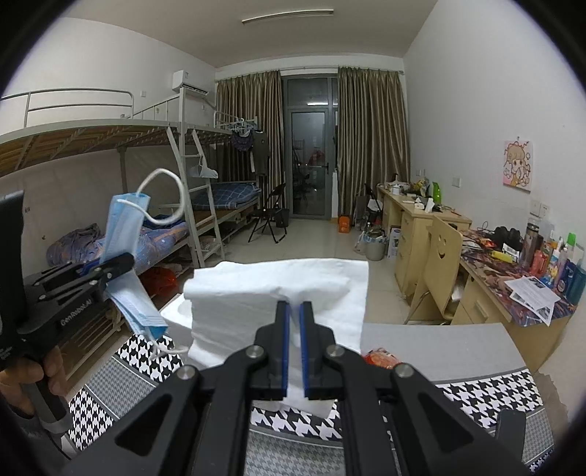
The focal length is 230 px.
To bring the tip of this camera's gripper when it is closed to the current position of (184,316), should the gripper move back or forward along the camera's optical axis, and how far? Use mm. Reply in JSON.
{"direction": "forward", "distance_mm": 134}

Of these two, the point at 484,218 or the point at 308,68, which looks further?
the point at 308,68

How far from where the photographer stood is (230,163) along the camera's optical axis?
12.215 ft

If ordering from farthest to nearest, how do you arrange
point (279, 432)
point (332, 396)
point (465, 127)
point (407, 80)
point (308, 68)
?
point (308, 68), point (407, 80), point (465, 127), point (279, 432), point (332, 396)

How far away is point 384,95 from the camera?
2.777 m

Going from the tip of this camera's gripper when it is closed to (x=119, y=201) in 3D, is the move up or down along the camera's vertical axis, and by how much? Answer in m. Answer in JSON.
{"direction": "up", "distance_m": 0.075}

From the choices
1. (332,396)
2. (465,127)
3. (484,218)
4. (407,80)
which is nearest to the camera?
(332,396)

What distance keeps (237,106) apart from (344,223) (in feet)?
9.202

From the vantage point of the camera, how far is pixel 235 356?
0.076 m

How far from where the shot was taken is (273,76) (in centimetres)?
298.1

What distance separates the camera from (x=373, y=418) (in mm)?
46

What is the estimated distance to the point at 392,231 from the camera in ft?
7.669

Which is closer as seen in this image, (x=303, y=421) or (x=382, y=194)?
(x=303, y=421)

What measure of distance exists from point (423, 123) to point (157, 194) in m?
3.674

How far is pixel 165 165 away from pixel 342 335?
10.686ft

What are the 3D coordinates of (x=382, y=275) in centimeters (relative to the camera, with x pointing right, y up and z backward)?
(90.6, -26.4, -215.1)

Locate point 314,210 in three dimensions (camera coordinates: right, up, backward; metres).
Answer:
(0.380, 0.695, -3.942)

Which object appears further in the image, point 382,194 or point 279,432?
point 382,194

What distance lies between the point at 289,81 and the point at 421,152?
2513 millimetres

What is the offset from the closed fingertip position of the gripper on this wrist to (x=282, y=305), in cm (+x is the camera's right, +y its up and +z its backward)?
(-0.7, 0.8, 1.6)

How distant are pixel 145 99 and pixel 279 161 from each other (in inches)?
93.79

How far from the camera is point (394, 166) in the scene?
3.194m

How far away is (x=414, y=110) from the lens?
253.0 centimetres

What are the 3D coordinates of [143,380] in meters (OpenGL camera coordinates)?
(-0.283, -0.248, -0.300)

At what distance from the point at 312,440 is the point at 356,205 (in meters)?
3.265

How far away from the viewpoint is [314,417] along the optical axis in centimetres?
27.0

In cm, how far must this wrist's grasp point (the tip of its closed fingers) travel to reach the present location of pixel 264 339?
4.2
